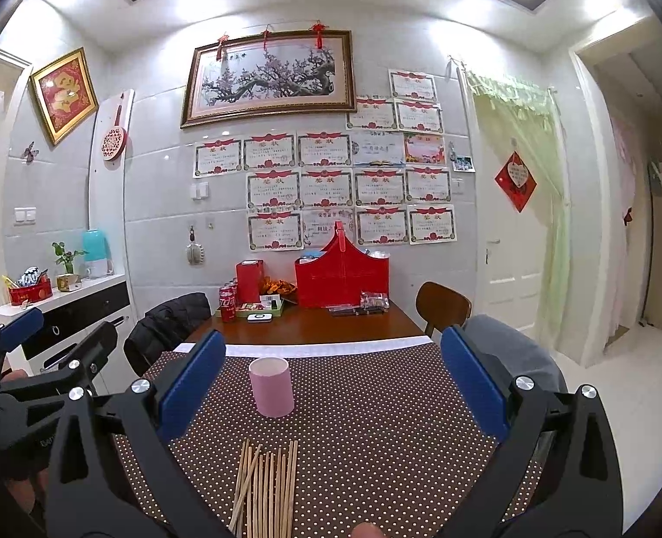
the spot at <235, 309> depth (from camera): 104.6 centimetres
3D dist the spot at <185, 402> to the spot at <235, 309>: 104.0 centimetres
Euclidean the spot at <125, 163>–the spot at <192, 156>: 51.6 centimetres
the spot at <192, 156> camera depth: 121.2 centimetres
